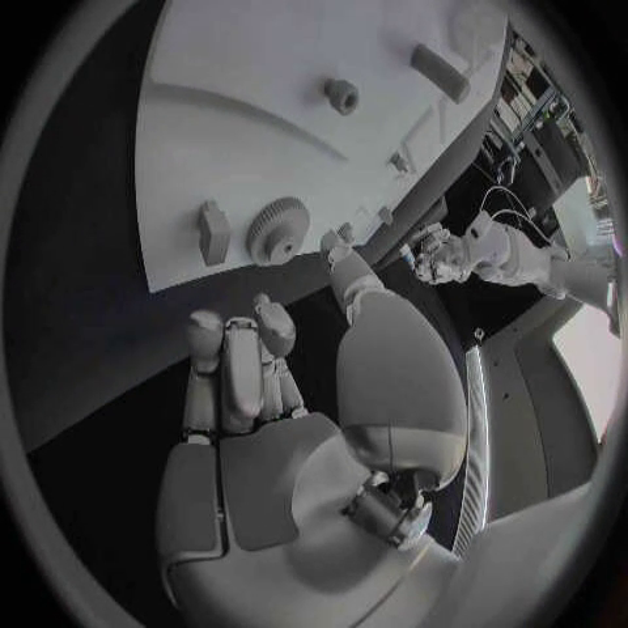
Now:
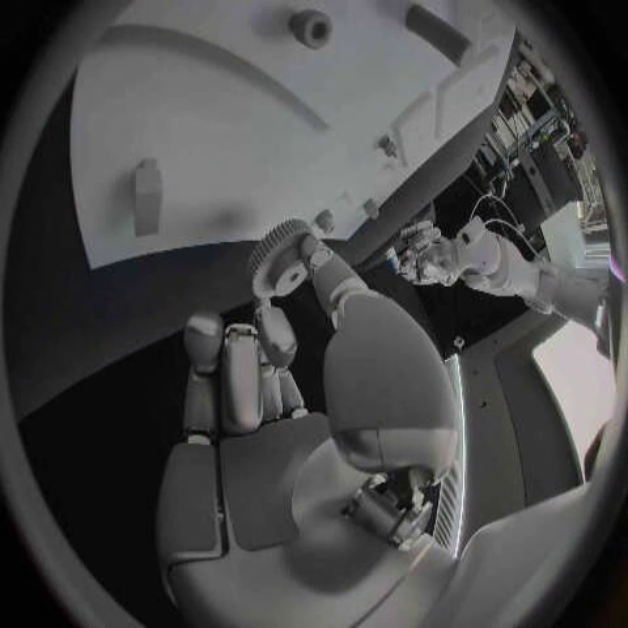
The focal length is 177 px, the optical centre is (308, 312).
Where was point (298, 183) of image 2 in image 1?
[324, 205]
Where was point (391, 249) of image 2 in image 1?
[405, 246]
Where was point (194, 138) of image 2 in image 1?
[246, 181]
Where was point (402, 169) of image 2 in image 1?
[411, 176]
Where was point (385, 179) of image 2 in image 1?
[396, 188]
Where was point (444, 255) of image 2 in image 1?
[455, 253]
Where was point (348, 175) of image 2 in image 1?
[365, 192]
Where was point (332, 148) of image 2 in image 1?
[352, 173]
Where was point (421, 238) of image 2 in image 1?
[433, 240]
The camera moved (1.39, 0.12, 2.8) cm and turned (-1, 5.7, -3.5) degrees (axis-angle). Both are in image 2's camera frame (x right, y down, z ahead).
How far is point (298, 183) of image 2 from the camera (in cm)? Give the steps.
Match in image 1: (324, 205)
Lens distortion: too large to triangulate
Depth ~ 14.2 cm
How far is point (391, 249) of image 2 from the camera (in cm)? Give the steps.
Match in image 1: (405, 246)
Lens distortion: too large to triangulate
Depth ~ 104.3 cm
